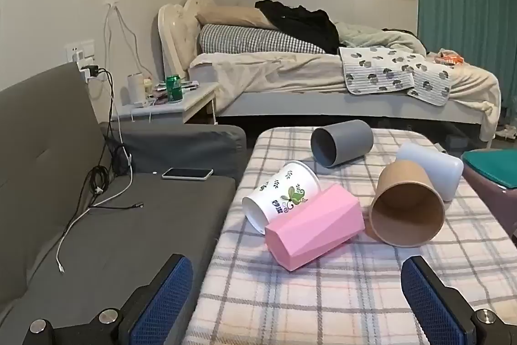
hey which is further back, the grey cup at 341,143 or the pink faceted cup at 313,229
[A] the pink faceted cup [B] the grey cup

[B] the grey cup

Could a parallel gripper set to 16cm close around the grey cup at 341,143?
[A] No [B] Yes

[B] Yes

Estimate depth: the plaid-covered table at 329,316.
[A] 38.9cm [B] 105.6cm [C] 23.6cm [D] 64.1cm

[C] 23.6cm

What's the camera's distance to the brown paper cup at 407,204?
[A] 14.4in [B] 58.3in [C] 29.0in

[A] 14.4in

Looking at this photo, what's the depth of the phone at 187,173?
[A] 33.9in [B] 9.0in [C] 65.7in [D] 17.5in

[A] 33.9in

